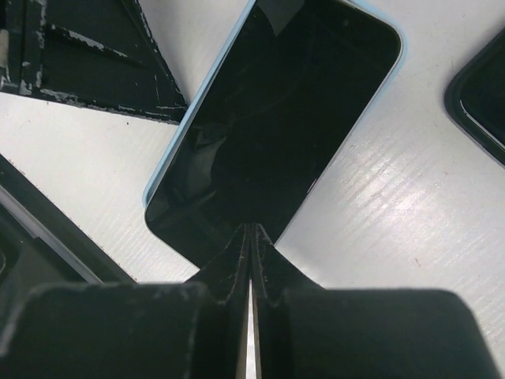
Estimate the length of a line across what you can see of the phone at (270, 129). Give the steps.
Physical size ≈ 7.4 cm
Edges: (204, 84), (325, 167)
Size in the image = √((325 - 204)² + (167 - 84)²) = 147 px
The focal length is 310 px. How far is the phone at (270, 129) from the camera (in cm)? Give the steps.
Depth = focal length · physical size / size in the image = 310 · 7.4 / 147 = 15.6 cm
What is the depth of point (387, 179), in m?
0.159
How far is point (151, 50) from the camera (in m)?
0.141
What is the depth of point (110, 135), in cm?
18.7
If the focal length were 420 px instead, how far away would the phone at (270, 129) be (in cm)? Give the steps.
Depth = focal length · physical size / size in the image = 420 · 7.4 / 147 = 21.1 cm
